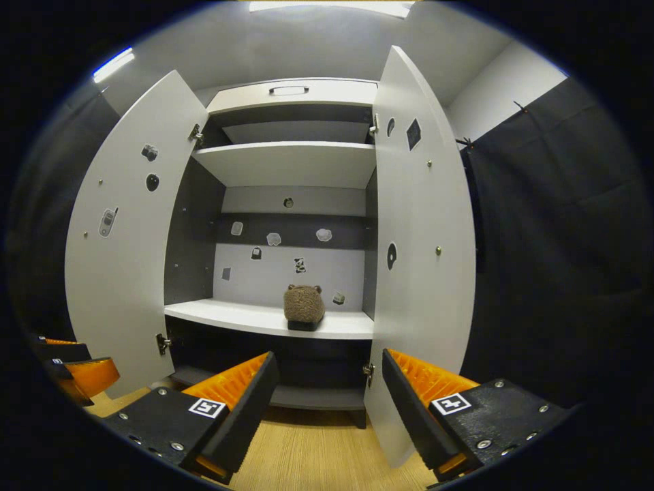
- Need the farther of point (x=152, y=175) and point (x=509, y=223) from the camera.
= point (x=509, y=223)
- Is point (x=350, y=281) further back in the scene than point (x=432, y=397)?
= yes
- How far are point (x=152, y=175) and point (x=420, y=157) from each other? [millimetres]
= 496
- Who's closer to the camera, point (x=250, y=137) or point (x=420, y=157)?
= point (x=420, y=157)
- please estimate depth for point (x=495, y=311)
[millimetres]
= 750
